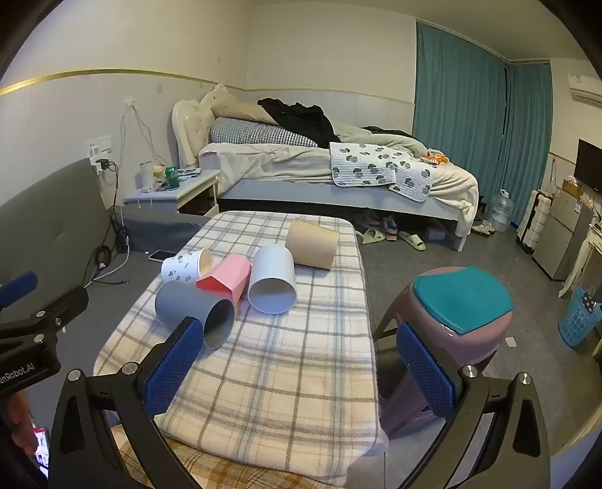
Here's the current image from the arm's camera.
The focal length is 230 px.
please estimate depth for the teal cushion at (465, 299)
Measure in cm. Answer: approx. 42.7 cm
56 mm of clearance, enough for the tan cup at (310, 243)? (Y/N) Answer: N
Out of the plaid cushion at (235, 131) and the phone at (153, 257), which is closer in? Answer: the phone
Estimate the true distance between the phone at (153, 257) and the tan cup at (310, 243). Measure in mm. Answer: approx. 694 mm
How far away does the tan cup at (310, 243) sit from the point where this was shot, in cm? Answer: approx. 40.3 cm
